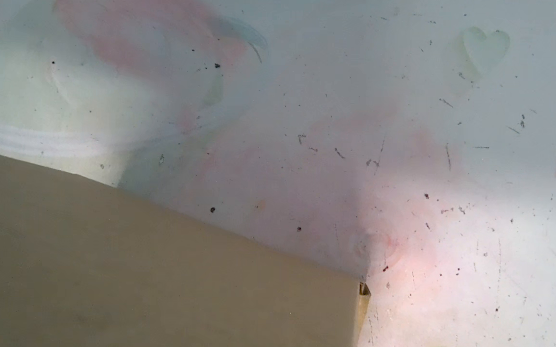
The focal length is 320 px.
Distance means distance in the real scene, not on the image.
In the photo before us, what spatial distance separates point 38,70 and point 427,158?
316mm

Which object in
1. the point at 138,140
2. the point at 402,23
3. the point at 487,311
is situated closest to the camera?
the point at 487,311

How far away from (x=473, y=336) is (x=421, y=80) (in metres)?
0.178

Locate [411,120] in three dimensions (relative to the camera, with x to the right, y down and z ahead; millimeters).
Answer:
(100, -37, 233)

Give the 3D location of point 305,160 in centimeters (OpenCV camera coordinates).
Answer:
(2.2, -0.8, 24.8)

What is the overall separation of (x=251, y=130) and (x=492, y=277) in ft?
0.666

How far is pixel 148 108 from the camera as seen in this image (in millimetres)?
288

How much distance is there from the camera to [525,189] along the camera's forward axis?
203 millimetres

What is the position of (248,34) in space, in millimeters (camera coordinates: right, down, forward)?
(-19, -100, 277)

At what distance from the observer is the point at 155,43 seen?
296 mm

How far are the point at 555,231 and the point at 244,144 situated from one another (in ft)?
0.768

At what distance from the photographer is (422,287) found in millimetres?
210

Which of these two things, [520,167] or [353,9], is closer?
[520,167]

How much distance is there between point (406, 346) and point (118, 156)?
0.840 feet

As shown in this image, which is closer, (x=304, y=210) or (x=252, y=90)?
(x=304, y=210)

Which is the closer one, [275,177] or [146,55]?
[275,177]

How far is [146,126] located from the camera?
28.5cm

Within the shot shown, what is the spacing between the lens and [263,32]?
275 mm

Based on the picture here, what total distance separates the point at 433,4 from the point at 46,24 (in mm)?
309

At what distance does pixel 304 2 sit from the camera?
27.0cm

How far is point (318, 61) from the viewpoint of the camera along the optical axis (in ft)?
0.850

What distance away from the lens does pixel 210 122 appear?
0.272m

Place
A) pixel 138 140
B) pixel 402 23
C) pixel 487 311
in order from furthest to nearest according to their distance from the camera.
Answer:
1. pixel 138 140
2. pixel 402 23
3. pixel 487 311
